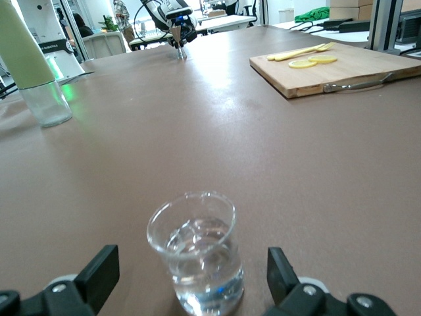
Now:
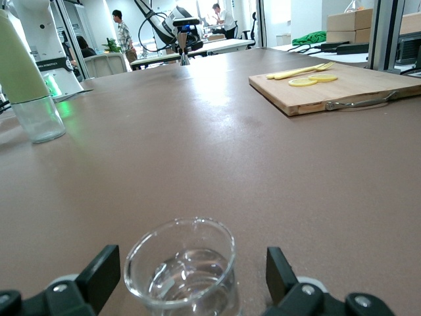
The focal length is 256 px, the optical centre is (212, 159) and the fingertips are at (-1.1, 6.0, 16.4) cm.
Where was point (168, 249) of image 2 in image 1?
[181, 218]
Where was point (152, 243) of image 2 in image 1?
[168, 211]
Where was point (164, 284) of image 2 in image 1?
[177, 246]
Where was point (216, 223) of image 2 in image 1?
[220, 196]
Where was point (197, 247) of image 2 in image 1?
[204, 217]
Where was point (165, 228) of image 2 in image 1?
[177, 200]
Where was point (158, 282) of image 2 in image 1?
[172, 244]
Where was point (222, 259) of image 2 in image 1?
[225, 226]
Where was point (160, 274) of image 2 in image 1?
[174, 238]
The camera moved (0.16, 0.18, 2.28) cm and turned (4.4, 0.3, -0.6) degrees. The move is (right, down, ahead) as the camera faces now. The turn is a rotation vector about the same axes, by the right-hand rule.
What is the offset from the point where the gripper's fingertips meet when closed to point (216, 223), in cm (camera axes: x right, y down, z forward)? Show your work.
In image 1: (220, 196)
Lens distortion: small
With the camera's turn undone = (220, 196) rotated by (-4.4, -0.3, 0.6) degrees = (218, 216)
Shift in y = 216 - 223 = -7 px, too small to triangulate
Depth ≈ 17.5 cm
Right of the camera = (x - centre x) * depth / focal length = (216 - 212) * 17.5 / 256 = 0.3 cm
Down from the camera = (y - centre y) * depth / focal length = (223 - 159) * 17.5 / 256 = 4.4 cm
Offset = (right, down, depth) - fingertips = (0.3, 4.4, 17.5) - (-1.1, 6.0, 16.4) = (1.4, -1.6, 1.1) cm
Between the fingers? maybe
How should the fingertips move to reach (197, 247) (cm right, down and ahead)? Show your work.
In image 1: (204, 217)
Lens distortion: small
With the camera's turn undone = (204, 217) rotated by (-4.4, -0.3, 0.6) degrees = (202, 238)
Shift in y = 238 - 247 = -9 px, too small to triangulate
Depth ≈ 16.8 cm
Right of the camera = (x - centre x) * depth / focal length = (197 - 212) * 16.8 / 256 = -1.0 cm
Down from the camera = (y - centre y) * depth / focal length = (247 - 159) * 16.8 / 256 = 5.8 cm
Offset = (right, down, depth) - fingertips = (-1.0, 5.8, 16.8) - (-1.1, 6.0, 16.4) = (0.1, -0.2, 0.4) cm
Between the fingers? yes
